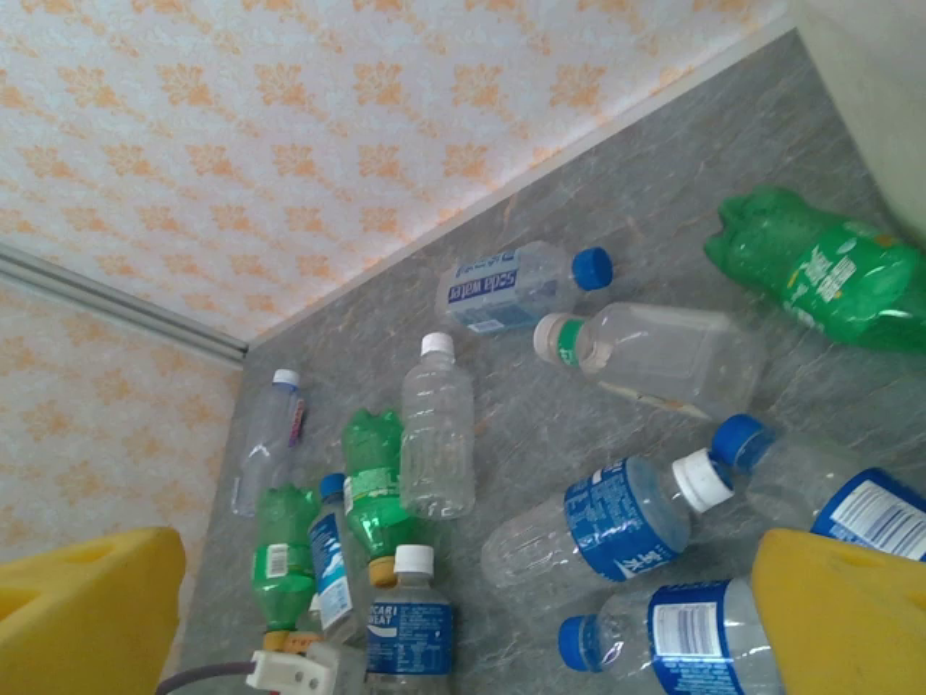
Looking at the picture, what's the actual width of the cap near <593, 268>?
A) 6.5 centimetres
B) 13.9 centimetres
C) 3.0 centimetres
C
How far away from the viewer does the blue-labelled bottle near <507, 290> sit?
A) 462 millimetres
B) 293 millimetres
A
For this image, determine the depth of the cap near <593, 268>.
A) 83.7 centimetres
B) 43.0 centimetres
B
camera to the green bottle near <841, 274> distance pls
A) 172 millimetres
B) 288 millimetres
B
